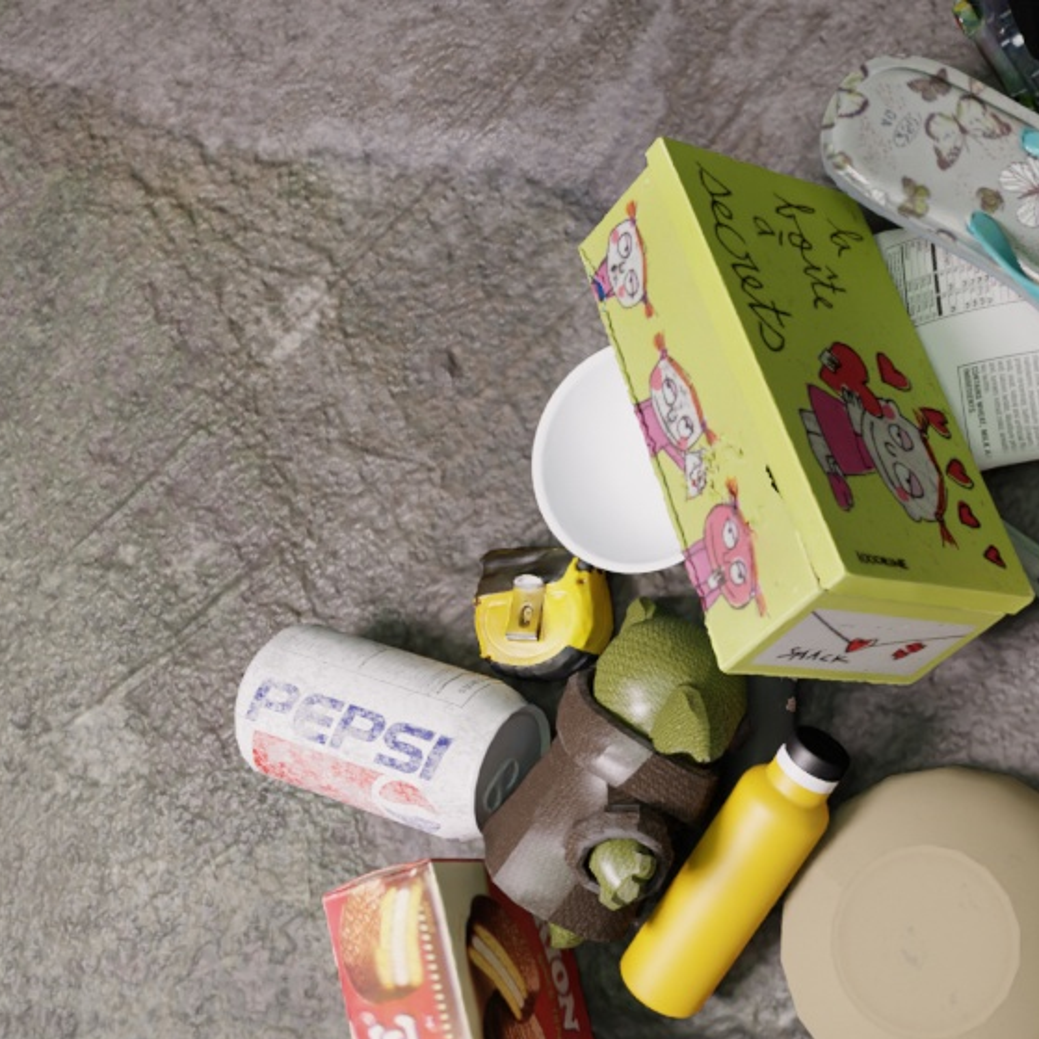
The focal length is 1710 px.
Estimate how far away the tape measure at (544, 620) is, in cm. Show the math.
Endpoints: (473, 612), (614, 612)
Physical size ~ 6.7 cm
Apparent size = 614 - 473 = 141 px
Depth = focal length * physical size / apparent size = 1710 * 6.7 / 141 = 81.3 cm
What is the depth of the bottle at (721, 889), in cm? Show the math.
Endpoints: (829, 735), (648, 1008)
Physical size ~ 14.4 cm
Apparent size = sqrt((829 - 648)**2 + (1008 - 735)**2) = 328 px
Depth = focal length * physical size / apparent size = 1710 * 14.4 / 328 = 75.1 cm
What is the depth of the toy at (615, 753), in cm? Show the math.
Endpoints: (704, 631), (538, 920)
Physical size ~ 14.7 cm
Apparent size = sqrt((704 - 538)**2 + (920 - 631)**2) = 333 px
Depth = focal length * physical size / apparent size = 1710 * 14.7 / 333 = 75.5 cm
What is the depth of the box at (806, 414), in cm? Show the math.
Endpoints: (658, 142), (899, 683)
Physical size ~ 24.9 cm
Apparent size = sqrt((899 - 658)**2 + (683 - 142)**2) = 592 px
Depth = focal length * physical size / apparent size = 1710 * 24.9 / 592 = 71.9 cm
